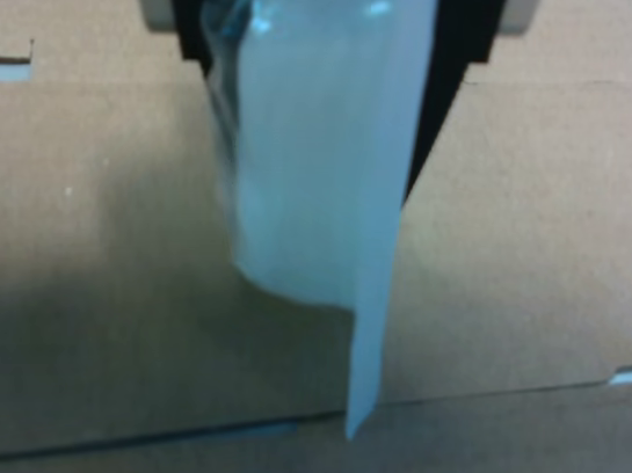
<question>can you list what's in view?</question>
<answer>there's a pale plastic-looking packet, black gripper fingers with grey parts, and a brown cardboard surface with some slits in it.</answer>
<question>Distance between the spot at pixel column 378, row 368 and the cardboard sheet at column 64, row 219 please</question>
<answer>5.8 cm</answer>
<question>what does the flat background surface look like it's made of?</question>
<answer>it looks like brown cardboard.</answer>
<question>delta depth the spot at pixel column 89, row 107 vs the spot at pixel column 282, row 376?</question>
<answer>3.1 cm</answer>
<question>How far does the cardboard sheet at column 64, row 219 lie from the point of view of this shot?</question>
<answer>12.1 cm</answer>
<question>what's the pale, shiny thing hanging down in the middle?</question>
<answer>a whitish plastic-looking packet or wrapper</answer>
